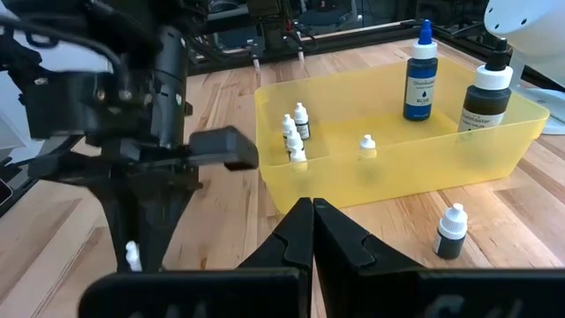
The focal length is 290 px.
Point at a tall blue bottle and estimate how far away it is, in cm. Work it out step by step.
Location: (423, 78)
Edges: (417, 120), (426, 19)
Size in the image = √((426 - 417)² + (120 - 19)²) = 101 px
Real size ≈ 11.9 cm
Depth = focal length × real size / size in the image = 290 × 11.9 / 101 = 34.2 cm
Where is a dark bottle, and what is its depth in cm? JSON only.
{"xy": [486, 97], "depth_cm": 25.2}
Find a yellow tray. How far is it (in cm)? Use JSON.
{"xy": [494, 145], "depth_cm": 24.4}
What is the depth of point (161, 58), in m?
0.19
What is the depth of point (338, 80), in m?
0.38
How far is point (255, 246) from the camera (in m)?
0.26
